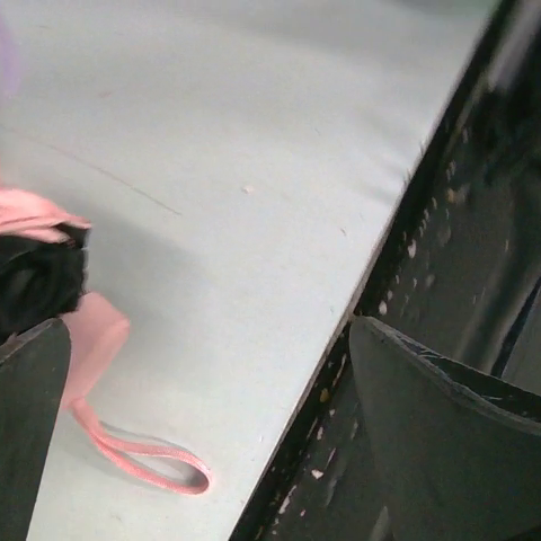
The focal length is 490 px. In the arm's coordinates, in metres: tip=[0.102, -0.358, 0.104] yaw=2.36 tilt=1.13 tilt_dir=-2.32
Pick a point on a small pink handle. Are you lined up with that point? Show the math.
Small pink handle: at (113, 445)
Going straight down, the gripper lands at: (224, 358)
Gap right in the image ≈ -0.055 m
Gap up in the image ≈ -0.041 m
Image right, in the arm's axes = (cos(yaw), sin(yaw)) = (cos(2.36), sin(2.36)) = (-0.710, 0.704)
Image up, in the arm's axes = (-sin(yaw), cos(yaw)) = (-0.704, -0.710)
Move = gap right × image right + gap up × image up = -0.055 × (-0.710, 0.704) + (-0.041) × (-0.704, -0.710) = (0.068, -0.010) m
Goal = tip + move = (0.102, -0.358) + (0.068, -0.010) = (0.170, -0.368) m
Length of the move = √(0.068² + (-0.010)²) = 0.069 m
Lined up (within 0.02 m)? 0.069 ≥ 0.02, so no
